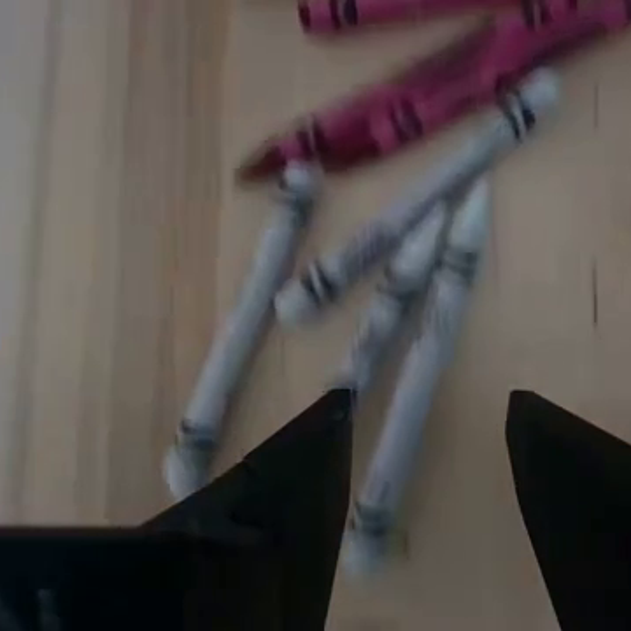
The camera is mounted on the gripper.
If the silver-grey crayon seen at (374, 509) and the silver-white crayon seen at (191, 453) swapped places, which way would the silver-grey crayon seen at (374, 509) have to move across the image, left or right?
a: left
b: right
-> a
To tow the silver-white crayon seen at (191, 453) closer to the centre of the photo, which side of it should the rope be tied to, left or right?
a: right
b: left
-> a
